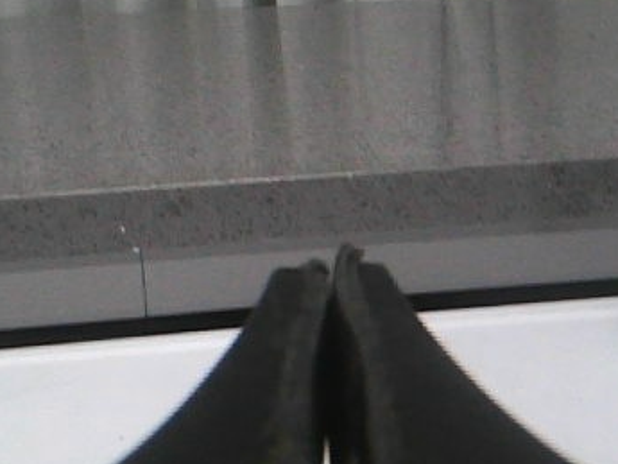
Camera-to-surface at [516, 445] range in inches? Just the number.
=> 2.9
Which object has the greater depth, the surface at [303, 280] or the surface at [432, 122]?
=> surface at [432, 122]
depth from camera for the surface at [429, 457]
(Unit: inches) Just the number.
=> 2.8
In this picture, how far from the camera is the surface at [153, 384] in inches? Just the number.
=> 19.6
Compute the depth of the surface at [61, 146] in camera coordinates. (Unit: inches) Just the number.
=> 22.8
